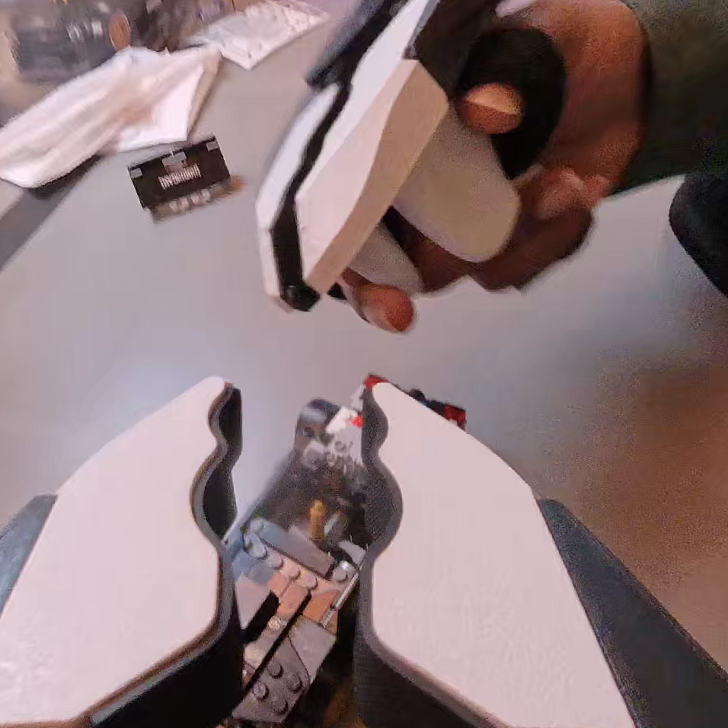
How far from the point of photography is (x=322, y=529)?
23.1cm

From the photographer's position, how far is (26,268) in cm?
41.7

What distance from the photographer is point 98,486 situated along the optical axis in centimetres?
8.9

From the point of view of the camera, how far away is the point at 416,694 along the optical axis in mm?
64

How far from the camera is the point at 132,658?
6.3cm

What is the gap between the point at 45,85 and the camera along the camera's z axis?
56.6 cm

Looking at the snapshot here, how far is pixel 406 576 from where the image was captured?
7.8cm

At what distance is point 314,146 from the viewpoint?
18.1 centimetres

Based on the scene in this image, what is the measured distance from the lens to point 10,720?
0.055m
